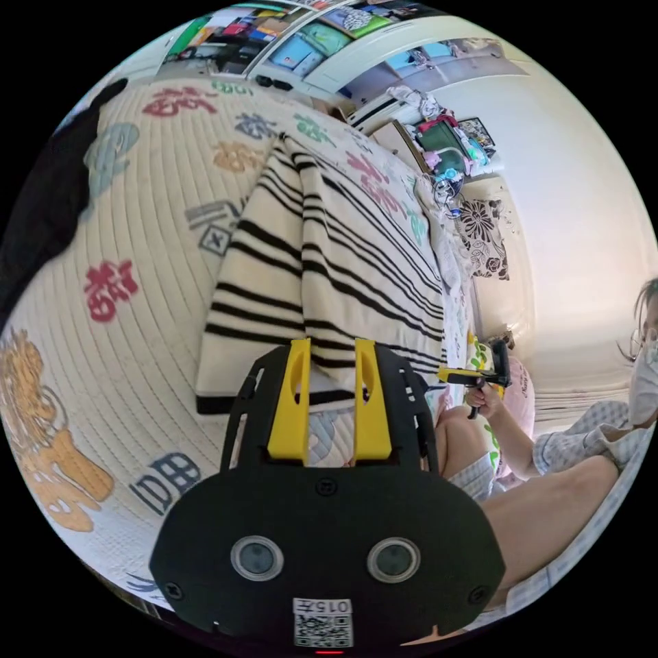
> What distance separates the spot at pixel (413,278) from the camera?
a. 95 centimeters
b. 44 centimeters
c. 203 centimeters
b
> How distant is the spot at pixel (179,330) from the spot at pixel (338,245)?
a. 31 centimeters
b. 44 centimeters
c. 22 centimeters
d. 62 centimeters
c
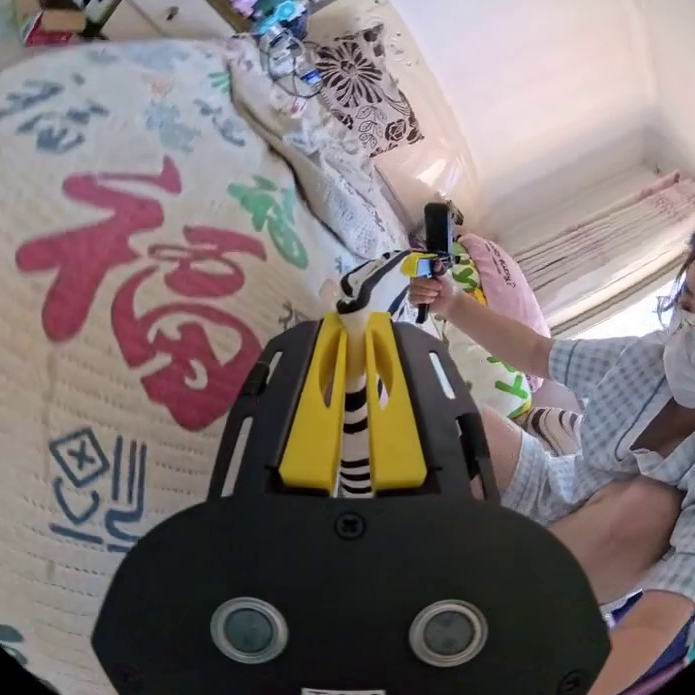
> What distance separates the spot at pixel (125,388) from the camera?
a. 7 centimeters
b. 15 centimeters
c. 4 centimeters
b
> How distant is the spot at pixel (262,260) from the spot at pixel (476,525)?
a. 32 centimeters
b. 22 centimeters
a
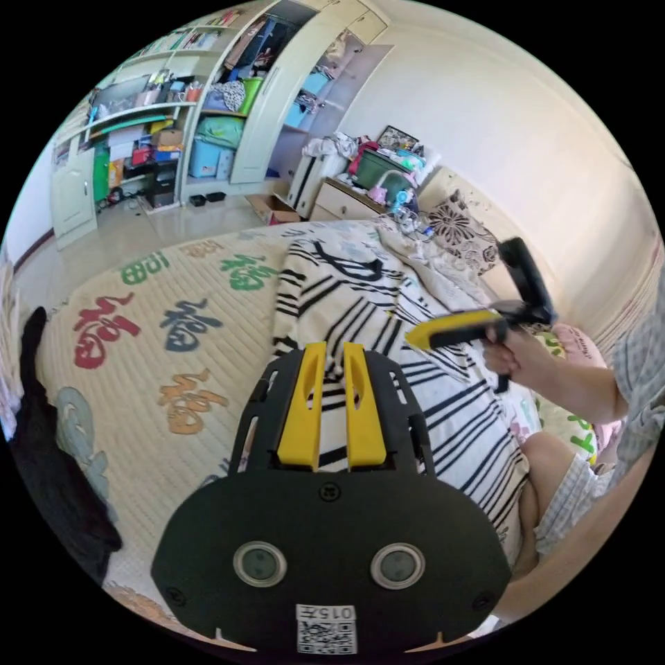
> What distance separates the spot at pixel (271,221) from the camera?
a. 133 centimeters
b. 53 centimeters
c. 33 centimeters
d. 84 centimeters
a
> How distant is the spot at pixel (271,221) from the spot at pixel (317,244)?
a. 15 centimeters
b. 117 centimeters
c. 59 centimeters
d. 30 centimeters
b
